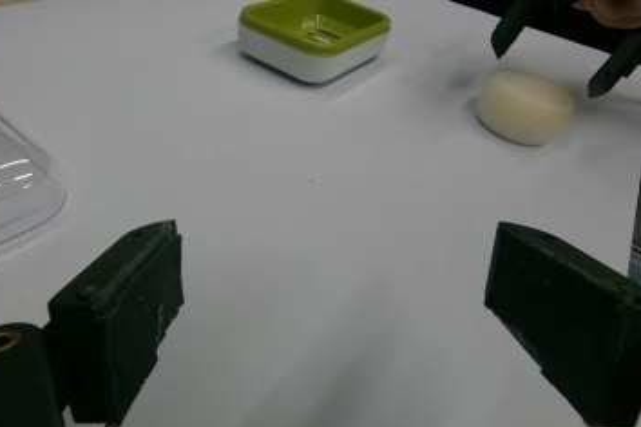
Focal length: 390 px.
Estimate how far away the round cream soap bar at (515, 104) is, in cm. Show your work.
Actual span ≈ 6.8 cm
Edges: (482, 89), (566, 127)
Apparent span = √((566 − 482)² + (127 − 89)²) = 92 px
Distance from the camera = focal length × actual span / apparent span = 390 × 6.8 / 92 = 28.8 cm
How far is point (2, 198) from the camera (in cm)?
18.7
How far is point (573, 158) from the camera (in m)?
0.306
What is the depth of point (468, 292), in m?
0.193
